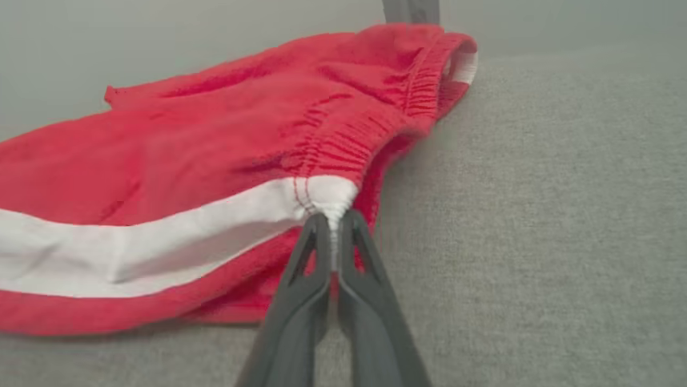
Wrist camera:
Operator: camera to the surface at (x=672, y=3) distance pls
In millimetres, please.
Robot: 443
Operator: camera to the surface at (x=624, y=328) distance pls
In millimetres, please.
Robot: 129
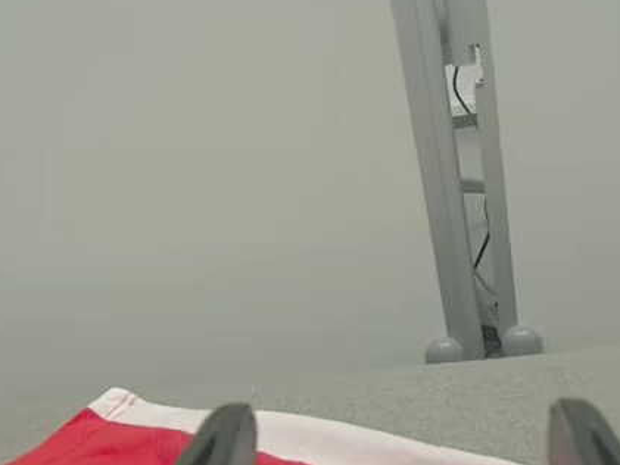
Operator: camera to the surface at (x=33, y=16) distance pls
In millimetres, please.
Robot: 671
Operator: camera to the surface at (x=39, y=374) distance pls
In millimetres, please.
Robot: 793
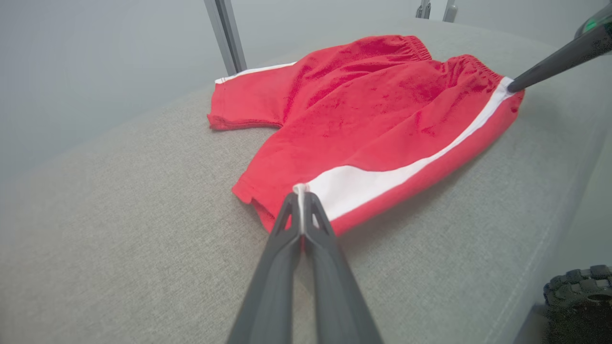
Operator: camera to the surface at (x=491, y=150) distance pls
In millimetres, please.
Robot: 230
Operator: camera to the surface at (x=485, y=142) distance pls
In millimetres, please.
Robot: 220
